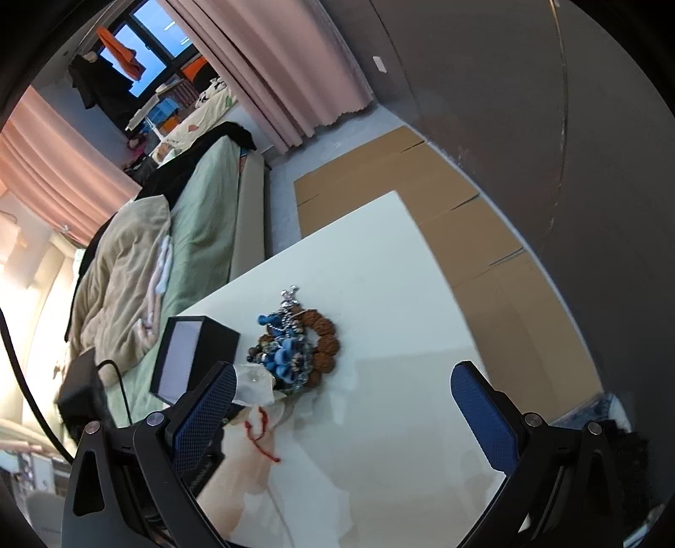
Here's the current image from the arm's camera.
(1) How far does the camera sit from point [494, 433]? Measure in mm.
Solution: 65 mm or so.
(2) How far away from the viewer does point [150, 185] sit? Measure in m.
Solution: It's 0.922 m away.
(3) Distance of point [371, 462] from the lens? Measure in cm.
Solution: 17.3 cm, roughly.
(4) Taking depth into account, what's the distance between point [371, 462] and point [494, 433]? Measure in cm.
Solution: roughly 14.4 cm
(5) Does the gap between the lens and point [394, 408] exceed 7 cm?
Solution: yep
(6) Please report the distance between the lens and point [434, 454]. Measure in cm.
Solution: The camera is 15.5 cm from point [434, 454].
